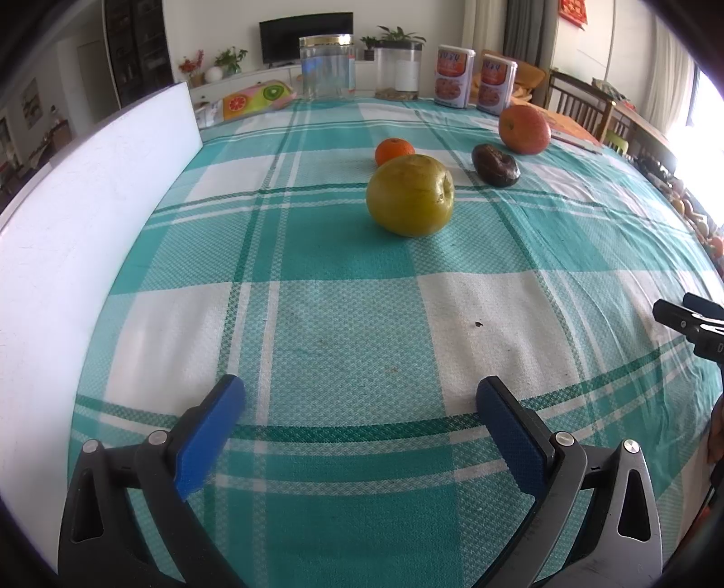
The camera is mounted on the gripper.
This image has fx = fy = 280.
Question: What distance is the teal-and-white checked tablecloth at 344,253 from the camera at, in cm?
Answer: 15.8 cm

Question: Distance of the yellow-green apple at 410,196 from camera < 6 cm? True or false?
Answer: False

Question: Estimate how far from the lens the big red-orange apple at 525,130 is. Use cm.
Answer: 23.6 cm

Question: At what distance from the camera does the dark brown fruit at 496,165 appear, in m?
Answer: 0.195 m

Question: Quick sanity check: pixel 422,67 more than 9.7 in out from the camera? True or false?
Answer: True

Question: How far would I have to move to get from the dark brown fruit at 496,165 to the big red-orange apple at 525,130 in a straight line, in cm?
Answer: 12.0 cm

